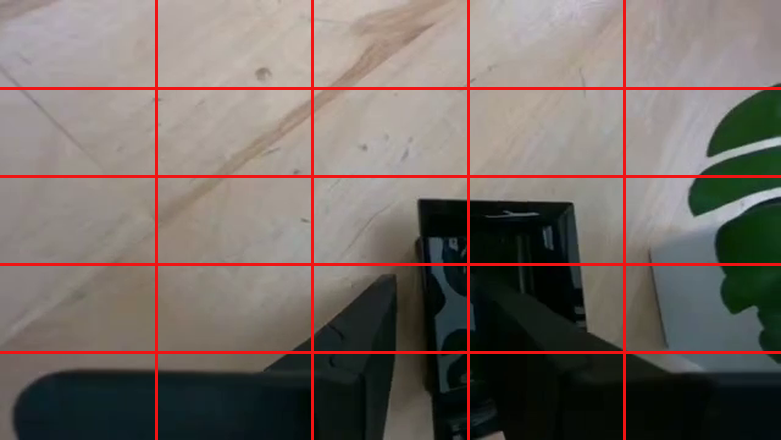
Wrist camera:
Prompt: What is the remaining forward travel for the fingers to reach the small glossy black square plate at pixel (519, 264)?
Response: 1.2 cm

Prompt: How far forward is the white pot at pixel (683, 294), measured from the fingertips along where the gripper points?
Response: 5.1 cm

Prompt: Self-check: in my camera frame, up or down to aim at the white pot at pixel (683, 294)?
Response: Down

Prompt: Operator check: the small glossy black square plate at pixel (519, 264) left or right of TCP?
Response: Right

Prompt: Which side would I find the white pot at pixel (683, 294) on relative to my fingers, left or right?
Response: Right

